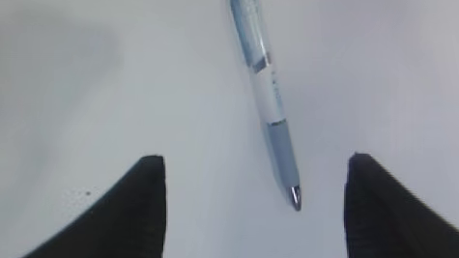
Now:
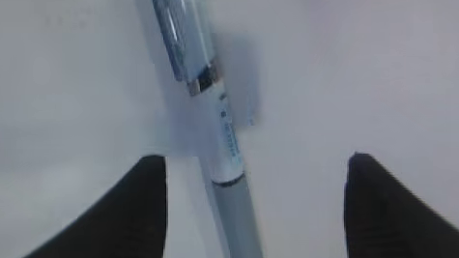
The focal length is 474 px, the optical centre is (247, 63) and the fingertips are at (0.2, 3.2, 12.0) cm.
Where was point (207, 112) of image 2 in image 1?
[263, 82]
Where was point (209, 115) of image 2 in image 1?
[265, 83]
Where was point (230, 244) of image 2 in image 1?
[278, 163]
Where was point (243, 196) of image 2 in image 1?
[284, 131]
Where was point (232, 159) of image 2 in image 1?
[279, 109]
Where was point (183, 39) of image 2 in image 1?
[251, 42]
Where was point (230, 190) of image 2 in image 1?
[277, 128]
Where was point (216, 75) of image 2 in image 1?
[270, 60]
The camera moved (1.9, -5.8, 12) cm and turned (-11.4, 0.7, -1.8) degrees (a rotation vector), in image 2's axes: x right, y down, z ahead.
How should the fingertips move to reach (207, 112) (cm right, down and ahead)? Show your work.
Match in image 1: (263, 82)
Lens distortion: small
Without the rotation = (263, 82) rotated by (11.4, -0.7, 1.8) degrees = (258, -13)
Parallax in y = -13 − 112 = -125 px
Pixels from centre = -13 − 63 = -76 px
Depth = (focal length × move down − pixels from centre × move ahead) ÷ parallax = (474 × (-5.8) − (-76) × 12) ÷ (-125) = (-2749.2 − (-912)) ÷ (-125) = -1837.2 ÷ (-125) = 14.7 cm
Right of the camera = (x − centre x) × depth ÷ focal length = (207 − 247) × 14.7 ÷ 474 = -1.2 cm
Down from the camera = (y − centre y) × depth ÷ focal length = (112 − 63) × 14.7 ÷ 474 = 1.5 cm
Offset = (right, down, depth) − fingertips = (-1.2, 1.5, 14.7) − (0.2, 3.2, 12.0) = (-1.4, -1.7, 2.7) cm
Between the fingers? no
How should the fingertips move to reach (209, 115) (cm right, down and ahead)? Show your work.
Match in image 1: (265, 83)
Lens distortion: small
Without the rotation = (265, 83) rotated by (11.4, -0.7, 1.8) degrees = (260, -11)
Parallax in y = -11 − 115 = -126 px
Pixels from centre = -11 − 63 = -74 px
Depth = (focal length × move down − pixels from centre × move ahead) ÷ parallax = (474 × (-5.8) − (-74) × 12) ÷ (-126) = (-2749.2 − (-888)) ÷ (-126) = -1861.2 ÷ (-126) = 14.8 cm
Right of the camera = (x − centre x) × depth ÷ focal length = (209 − 247) × 14.8 ÷ 474 = -1.2 cm
Down from the camera = (y − centre y) × depth ÷ focal length = (115 − 63) × 14.8 ÷ 474 = 1.6 cm
Offset = (right, down, depth) − fingertips = (-1.2, 1.6, 14.8) − (0.2, 3.2, 12.0) = (-1.4, -1.6, 2.8) cm
Between the fingers? no
